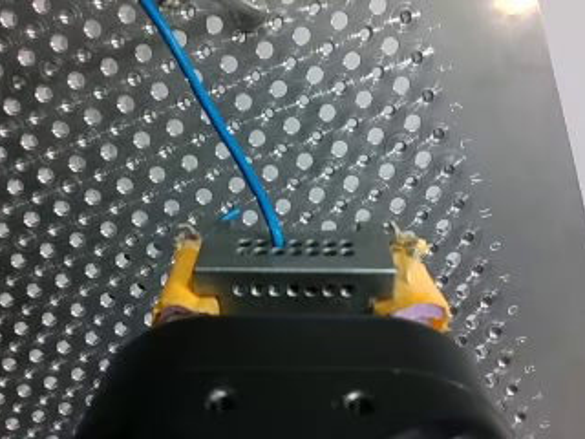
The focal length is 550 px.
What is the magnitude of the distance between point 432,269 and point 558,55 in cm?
12.7

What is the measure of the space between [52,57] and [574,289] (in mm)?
310

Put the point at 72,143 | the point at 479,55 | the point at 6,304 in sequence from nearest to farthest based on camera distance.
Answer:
the point at 479,55 < the point at 72,143 < the point at 6,304

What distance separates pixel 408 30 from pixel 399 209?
0.300ft

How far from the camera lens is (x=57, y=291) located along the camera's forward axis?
0.330 meters

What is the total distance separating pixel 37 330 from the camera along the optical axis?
338mm

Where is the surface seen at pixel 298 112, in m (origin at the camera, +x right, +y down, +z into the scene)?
(0.003, -0.056, 0.289)

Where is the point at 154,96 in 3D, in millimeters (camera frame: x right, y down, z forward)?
(-73, -65, 295)

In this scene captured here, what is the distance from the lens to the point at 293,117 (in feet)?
0.952

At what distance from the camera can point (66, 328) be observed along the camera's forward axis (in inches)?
13.25

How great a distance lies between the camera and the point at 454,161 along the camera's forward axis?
0.292 m

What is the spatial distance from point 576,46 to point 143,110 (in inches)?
8.81

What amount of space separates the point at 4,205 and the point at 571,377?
1.127ft

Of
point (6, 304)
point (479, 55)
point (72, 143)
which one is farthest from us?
point (6, 304)

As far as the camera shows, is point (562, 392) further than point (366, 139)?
Yes

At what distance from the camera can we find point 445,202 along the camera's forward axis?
0.298 meters

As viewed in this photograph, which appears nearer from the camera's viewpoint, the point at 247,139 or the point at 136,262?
the point at 247,139

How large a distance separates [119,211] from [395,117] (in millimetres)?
161

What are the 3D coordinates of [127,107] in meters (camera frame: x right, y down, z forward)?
(-0.088, -0.060, 0.297)

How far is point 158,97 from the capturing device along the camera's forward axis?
295mm

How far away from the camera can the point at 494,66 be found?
278mm

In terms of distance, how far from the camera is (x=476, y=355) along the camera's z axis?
0.322m
